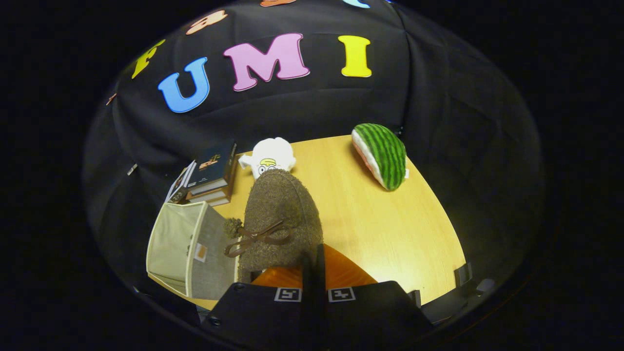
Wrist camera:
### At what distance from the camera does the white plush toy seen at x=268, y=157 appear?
50.1 cm.

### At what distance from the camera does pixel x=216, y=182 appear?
44.1 cm.

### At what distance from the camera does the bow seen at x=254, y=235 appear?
12.4 cm.

